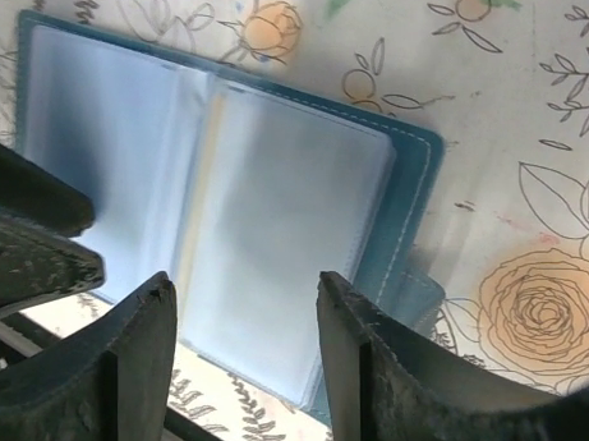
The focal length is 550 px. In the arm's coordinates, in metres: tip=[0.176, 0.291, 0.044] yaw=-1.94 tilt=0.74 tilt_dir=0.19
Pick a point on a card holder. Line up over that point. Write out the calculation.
Card holder: at (257, 184)
Going straight down, the gripper lands at: (300, 243)
Gap right in the image: about -0.015 m
Gap up in the image: about 0.019 m
Image right, in the arm's axes = (cos(yaw), sin(yaw)) = (cos(-1.94), sin(-1.94)) = (-0.361, -0.933)
Image up, in the arm's axes = (-sin(yaw), cos(yaw)) = (0.933, -0.361)
Move = gap right * image right + gap up * image up = -0.015 * (-0.361, -0.933) + 0.019 * (0.933, -0.361) = (0.023, 0.007) m
Goal = tip + move = (0.176, 0.291) + (0.023, 0.007) = (0.199, 0.298) m
Distance to move = sqrt(0.023^2 + 0.007^2) = 0.024 m
Lined up before moving (within 0.02 m)? 0.024 >= 0.02, so no
